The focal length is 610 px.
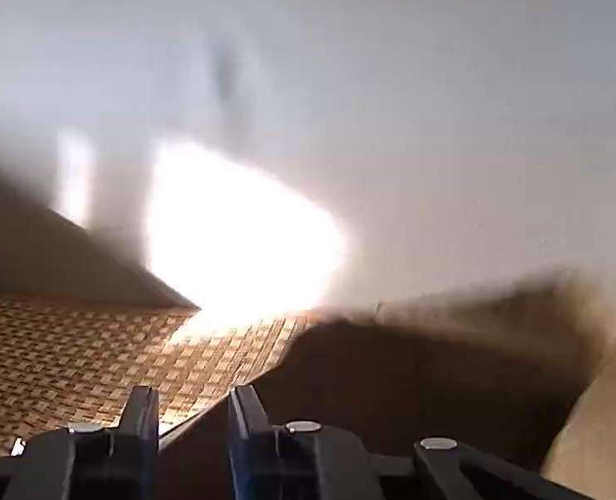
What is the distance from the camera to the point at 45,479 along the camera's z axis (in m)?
0.07

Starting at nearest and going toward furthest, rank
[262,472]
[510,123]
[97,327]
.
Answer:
[262,472], [510,123], [97,327]

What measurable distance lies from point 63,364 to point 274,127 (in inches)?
11.20

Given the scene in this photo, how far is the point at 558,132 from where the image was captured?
1.387 ft

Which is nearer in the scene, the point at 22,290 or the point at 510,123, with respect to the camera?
the point at 510,123

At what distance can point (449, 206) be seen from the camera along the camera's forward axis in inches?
18.76

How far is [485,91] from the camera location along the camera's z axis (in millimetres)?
425

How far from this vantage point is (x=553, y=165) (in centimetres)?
43.5

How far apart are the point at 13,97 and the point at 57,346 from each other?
245 millimetres

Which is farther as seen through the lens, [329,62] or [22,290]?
[22,290]

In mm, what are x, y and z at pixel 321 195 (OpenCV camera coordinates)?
(11, -44, 502)

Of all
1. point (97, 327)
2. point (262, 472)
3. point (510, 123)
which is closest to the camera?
point (262, 472)

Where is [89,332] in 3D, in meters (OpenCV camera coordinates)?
(-0.206, 0.079, 0.565)

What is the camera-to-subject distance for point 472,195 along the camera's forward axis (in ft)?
1.53

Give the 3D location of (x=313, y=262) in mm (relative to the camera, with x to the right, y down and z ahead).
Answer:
(5, 10, 535)

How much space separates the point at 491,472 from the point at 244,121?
434 mm

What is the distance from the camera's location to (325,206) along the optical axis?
506 millimetres

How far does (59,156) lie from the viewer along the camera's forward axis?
556mm

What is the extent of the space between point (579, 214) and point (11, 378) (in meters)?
0.51

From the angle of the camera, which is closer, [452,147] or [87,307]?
[452,147]

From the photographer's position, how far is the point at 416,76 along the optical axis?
17.12 inches

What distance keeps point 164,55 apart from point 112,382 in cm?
27.9

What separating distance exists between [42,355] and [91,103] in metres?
0.24
